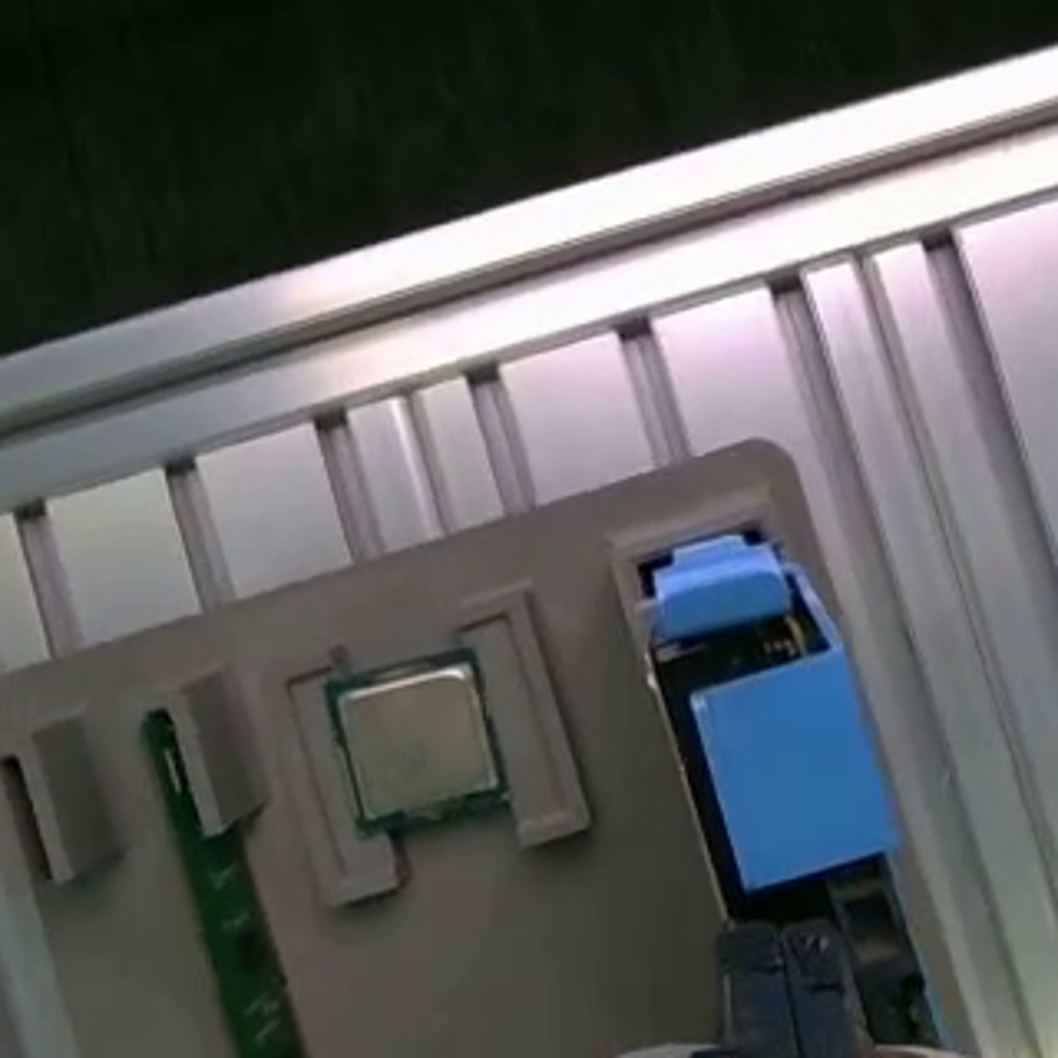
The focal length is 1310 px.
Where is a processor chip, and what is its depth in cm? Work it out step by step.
Pixel: (411, 719)
Opposite edges: (398, 665), (435, 819)
Size in the image = √((435 - 398)² + (819 - 665)²) = 158 px
True size ≈ 3.7 cm
Distance from the camera = focal length × true size / size in the image = 1310 × 3.7 / 158 = 30.7 cm
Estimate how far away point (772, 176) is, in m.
0.33
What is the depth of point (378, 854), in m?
0.30
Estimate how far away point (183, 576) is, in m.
0.32
